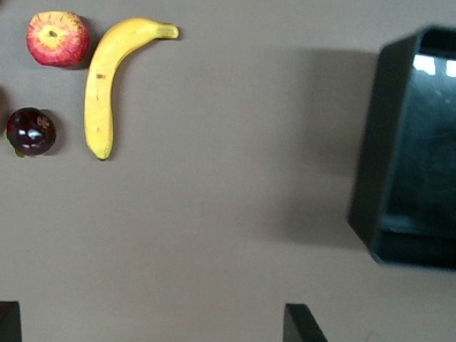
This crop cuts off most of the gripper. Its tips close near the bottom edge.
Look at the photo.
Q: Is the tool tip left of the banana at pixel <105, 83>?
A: no
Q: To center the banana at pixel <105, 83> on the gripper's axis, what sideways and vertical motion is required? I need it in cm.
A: left 8.1 cm / up 11.9 cm
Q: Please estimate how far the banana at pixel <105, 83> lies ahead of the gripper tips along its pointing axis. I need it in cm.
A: 39.2 cm
